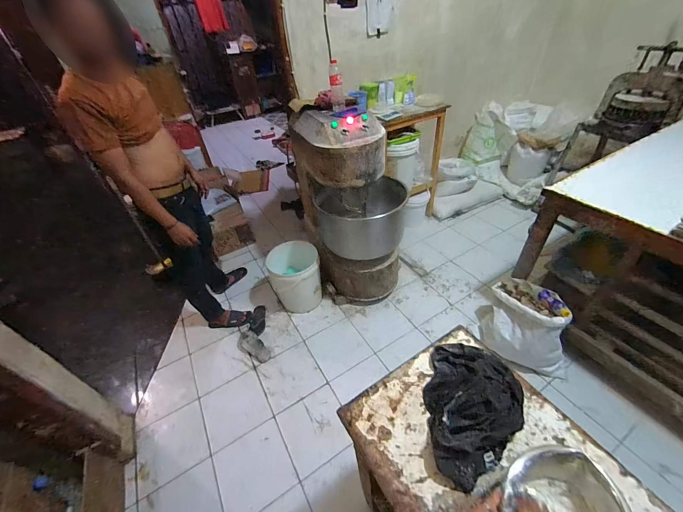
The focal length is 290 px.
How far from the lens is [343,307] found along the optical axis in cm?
182.1

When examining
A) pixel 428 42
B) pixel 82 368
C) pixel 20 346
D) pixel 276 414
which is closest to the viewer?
pixel 20 346

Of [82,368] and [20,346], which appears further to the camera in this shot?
[82,368]

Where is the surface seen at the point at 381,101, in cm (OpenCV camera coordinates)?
(26.9, -103.4, 192.5)

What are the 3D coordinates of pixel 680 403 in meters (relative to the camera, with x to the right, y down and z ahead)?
(1.364, 0.592, 1.157)

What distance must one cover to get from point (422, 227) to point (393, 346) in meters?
1.064

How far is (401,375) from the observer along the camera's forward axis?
0.682 m

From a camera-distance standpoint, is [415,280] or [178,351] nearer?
[178,351]

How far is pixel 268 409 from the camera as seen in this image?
136.5 centimetres

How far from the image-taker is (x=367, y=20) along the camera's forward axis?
5.631 ft

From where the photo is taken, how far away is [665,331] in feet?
3.750

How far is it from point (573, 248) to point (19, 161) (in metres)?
2.603

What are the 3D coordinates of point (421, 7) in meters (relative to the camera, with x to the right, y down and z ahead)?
(0.494, -1.524, 1.767)

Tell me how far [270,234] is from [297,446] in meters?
1.540

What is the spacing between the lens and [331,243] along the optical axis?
1669 millimetres

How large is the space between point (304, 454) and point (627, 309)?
150.1 cm

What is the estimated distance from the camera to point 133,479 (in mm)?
1185

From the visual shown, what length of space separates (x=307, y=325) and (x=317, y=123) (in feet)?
3.655

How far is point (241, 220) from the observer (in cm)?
233.4

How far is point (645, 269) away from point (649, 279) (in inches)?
1.96

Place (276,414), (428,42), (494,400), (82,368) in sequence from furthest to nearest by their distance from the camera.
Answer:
1. (428,42)
2. (82,368)
3. (276,414)
4. (494,400)

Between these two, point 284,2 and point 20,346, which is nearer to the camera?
point 20,346

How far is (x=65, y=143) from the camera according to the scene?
1.402 meters
